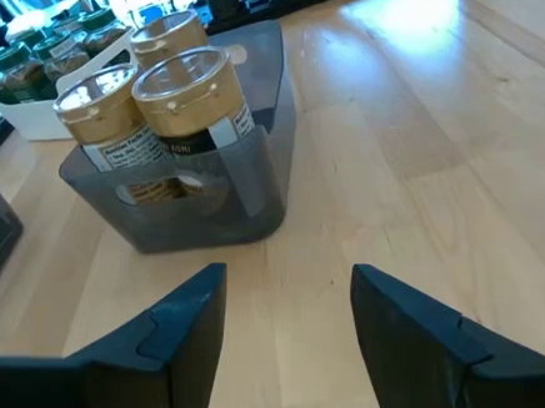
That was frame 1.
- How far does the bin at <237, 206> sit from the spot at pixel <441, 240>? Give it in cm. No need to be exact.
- 12 cm
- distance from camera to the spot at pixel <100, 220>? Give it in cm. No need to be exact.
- 34 cm
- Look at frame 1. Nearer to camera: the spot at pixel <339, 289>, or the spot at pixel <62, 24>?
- the spot at pixel <339, 289>
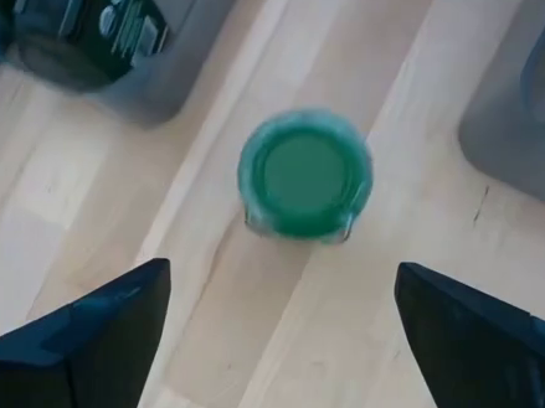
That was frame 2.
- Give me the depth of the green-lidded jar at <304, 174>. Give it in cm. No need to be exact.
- 13 cm
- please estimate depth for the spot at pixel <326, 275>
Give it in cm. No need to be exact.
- 24 cm
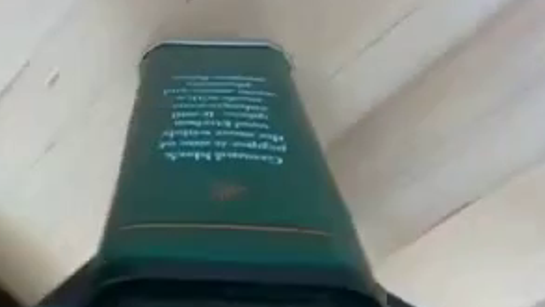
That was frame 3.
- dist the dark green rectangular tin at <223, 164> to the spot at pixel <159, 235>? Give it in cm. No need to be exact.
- 2 cm
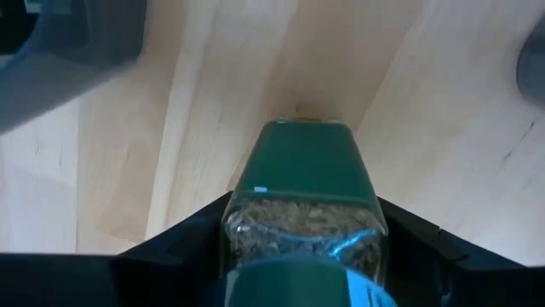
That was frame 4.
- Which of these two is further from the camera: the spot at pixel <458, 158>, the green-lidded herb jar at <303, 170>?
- the spot at pixel <458, 158>
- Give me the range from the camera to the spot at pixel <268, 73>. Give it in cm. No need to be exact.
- 13 cm
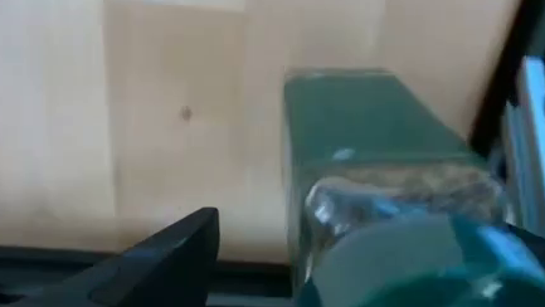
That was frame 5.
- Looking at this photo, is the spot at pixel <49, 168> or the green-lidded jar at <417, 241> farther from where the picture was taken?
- the spot at pixel <49, 168>
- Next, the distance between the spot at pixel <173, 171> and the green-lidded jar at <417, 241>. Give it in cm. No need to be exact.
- 12 cm
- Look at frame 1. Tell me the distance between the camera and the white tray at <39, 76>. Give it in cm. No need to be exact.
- 46 cm
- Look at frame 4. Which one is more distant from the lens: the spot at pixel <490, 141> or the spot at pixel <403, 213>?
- the spot at pixel <490, 141>
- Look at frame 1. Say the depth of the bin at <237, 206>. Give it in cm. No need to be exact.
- 25 cm
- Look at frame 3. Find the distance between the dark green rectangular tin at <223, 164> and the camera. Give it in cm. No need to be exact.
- 9 cm
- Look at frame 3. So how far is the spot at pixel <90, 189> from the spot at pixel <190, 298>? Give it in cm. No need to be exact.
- 9 cm
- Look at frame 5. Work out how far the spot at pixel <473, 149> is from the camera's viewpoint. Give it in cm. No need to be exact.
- 16 cm
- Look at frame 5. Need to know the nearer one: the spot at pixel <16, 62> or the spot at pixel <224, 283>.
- the spot at pixel <16, 62>
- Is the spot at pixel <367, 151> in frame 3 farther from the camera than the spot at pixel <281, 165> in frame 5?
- no
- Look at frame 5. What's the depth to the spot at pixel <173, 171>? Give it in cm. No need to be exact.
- 17 cm
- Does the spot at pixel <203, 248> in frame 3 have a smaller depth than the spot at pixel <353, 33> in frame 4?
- yes
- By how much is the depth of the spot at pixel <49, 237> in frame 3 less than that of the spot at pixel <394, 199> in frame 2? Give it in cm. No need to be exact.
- 8 cm
